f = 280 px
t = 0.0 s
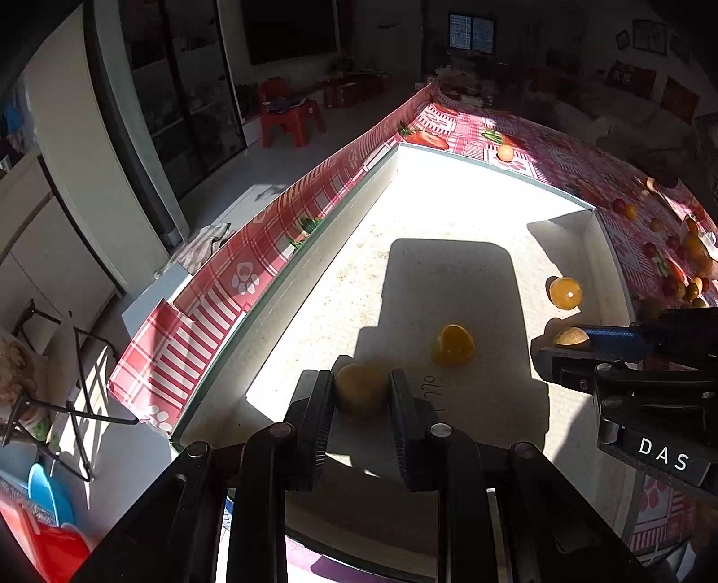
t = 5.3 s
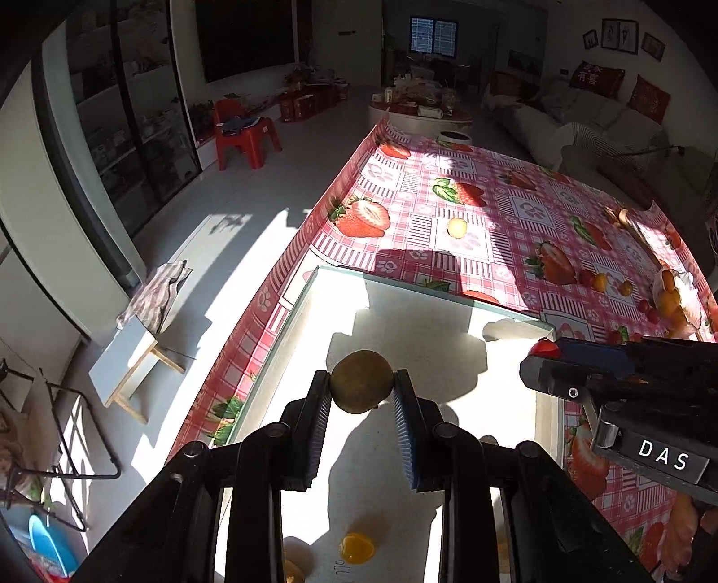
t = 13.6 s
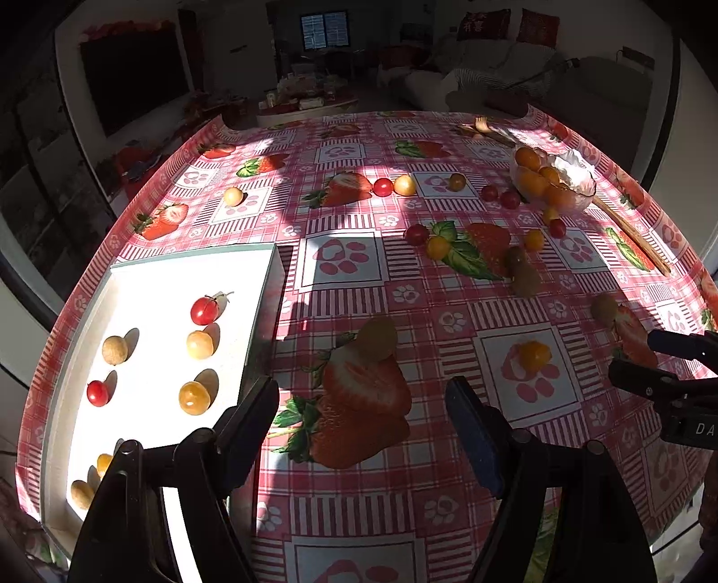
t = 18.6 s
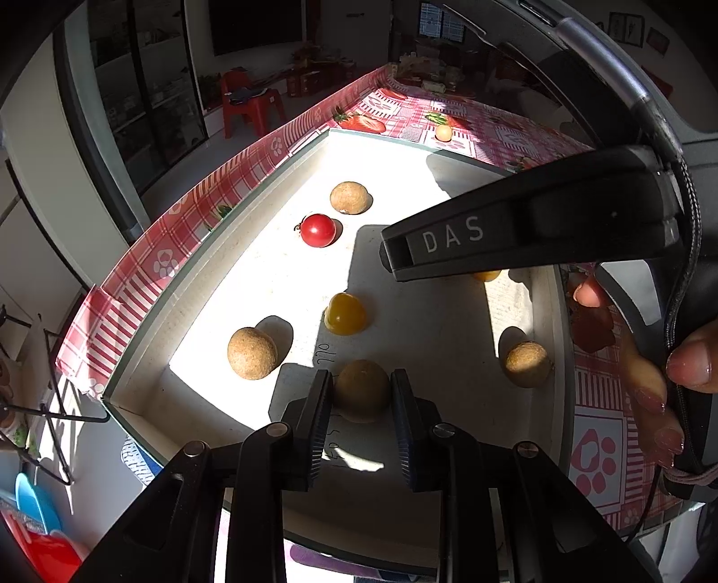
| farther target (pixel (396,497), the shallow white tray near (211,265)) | the shallow white tray near (211,265) |
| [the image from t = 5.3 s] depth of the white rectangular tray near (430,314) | 22 cm |
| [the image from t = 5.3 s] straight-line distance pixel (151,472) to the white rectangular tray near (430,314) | 93 cm |
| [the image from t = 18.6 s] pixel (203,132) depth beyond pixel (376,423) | 136 cm |
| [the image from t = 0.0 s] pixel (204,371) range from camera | 12 cm |
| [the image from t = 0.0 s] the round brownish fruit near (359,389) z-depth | 11 cm |
